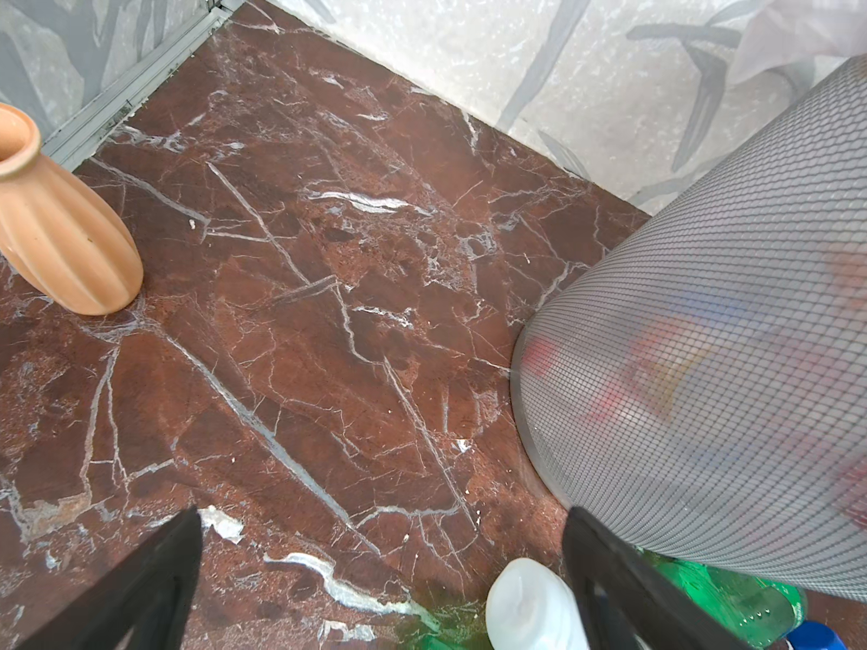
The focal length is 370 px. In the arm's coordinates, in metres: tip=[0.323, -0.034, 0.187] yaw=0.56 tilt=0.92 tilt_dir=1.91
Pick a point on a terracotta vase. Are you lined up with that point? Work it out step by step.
Terracotta vase: at (59, 233)
Going straight down, the gripper lands at: (306, 514)
Error right in the picture ≈ -0.143 m
Error up in the picture ≈ 0.126 m
Picture right, in the arm's axes = (cos(yaw), sin(yaw)) = (cos(0.56), sin(0.56)) = (0.847, 0.531)
Picture up, in the arm's axes = (-sin(yaw), cos(yaw)) = (-0.531, 0.847)
Move = error right · picture right + error up · picture up = -0.143 · (0.847, 0.531) + 0.126 · (-0.531, 0.847) = (-0.188, 0.031) m
Goal = tip + move = (0.323, -0.034) + (-0.188, 0.031) = (0.135, -0.003) m
Distance to move = √((-0.188)² + 0.031²) = 0.191 m
Lined up (within 0.02 m)? 0.191 ≥ 0.02, so no
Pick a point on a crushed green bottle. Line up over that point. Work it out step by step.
Crushed green bottle: at (760, 608)
Going straight down, the gripper lands at: (306, 514)
Error right in the picture ≈ 0.307 m
Error up in the picture ≈ -0.058 m
Picture right, in the arm's axes = (cos(yaw), sin(yaw)) = (cos(0.56), sin(0.56)) = (0.847, 0.531)
Picture up, in the arm's axes = (-sin(yaw), cos(yaw)) = (-0.531, 0.847)
Move = error right · picture right + error up · picture up = 0.307 · (0.847, 0.531) + (-0.058) · (-0.531, 0.847) = (0.291, 0.114) m
Goal = tip + move = (0.323, -0.034) + (0.291, 0.114) = (0.614, 0.080) m
Distance to move = √(0.291² + 0.114²) = 0.313 m
Lined up already (within 0.02 m)? 0.313 ≥ 0.02, so no
